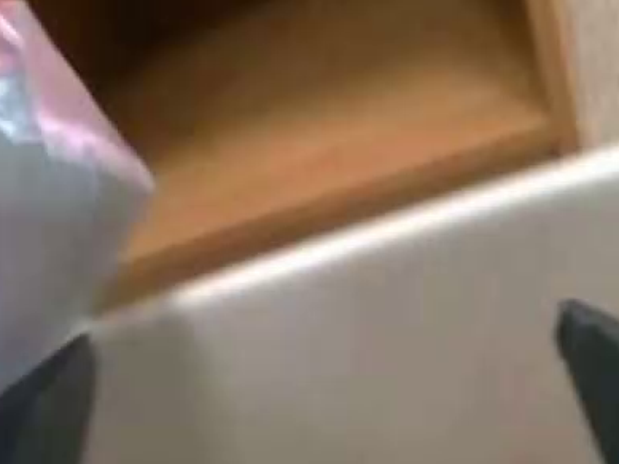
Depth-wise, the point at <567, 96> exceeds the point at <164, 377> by 8.5 in.
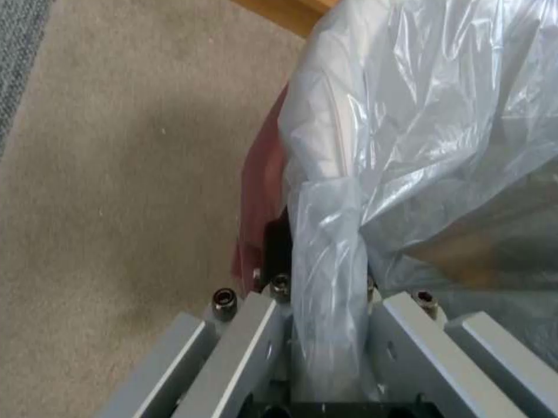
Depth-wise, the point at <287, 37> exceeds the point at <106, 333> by 5.8 in.
